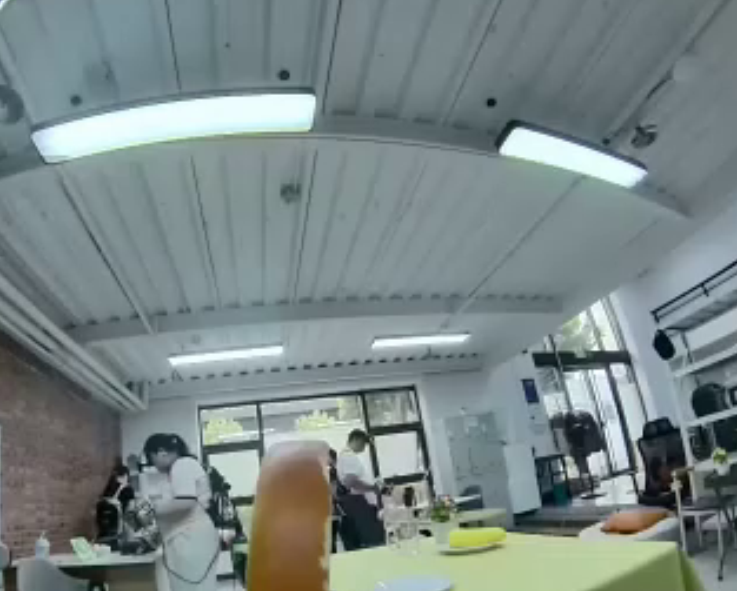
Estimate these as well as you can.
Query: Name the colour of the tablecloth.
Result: Yellow-green
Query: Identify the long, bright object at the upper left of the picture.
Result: A ceiling light
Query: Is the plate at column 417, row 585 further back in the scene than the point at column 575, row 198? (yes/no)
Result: No
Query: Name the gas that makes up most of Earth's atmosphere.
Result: Nitrogen
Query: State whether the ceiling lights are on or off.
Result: On
